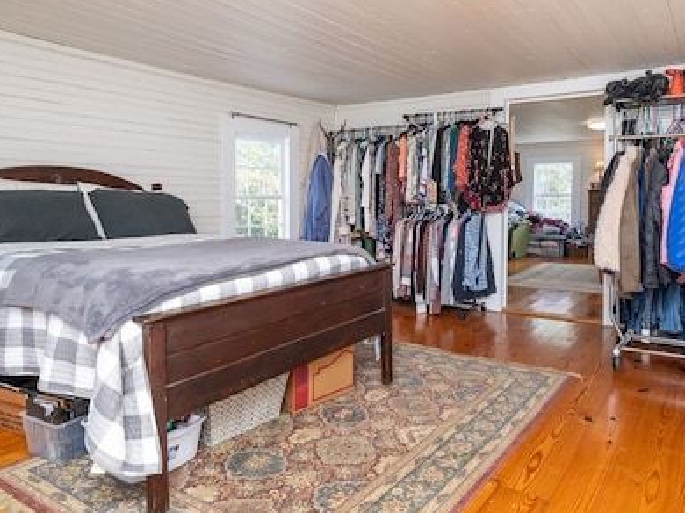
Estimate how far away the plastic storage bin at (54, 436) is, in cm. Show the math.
Edges: (24, 438), (85, 438)
Real span ≈ 25.9 cm
Apparent span = 85 - 24 = 61 px
Focal length ≈ 510 px
Distance = focal length · real span / apparent span = 510 · 25.9 / 61 = 216.5 cm
